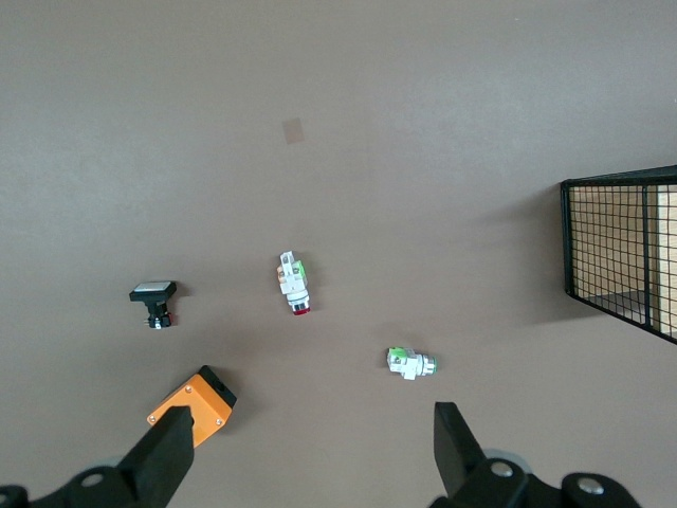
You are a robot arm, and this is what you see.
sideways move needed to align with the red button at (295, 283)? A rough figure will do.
About 5 centimetres to the left.
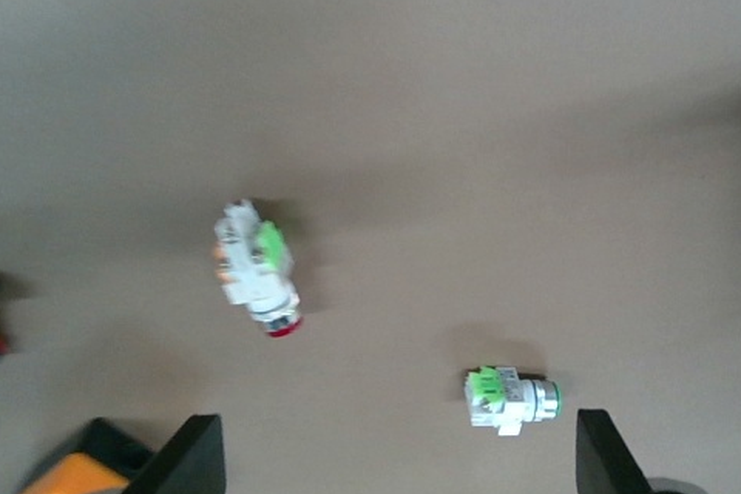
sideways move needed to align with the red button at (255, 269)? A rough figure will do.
About 9 centimetres to the left.
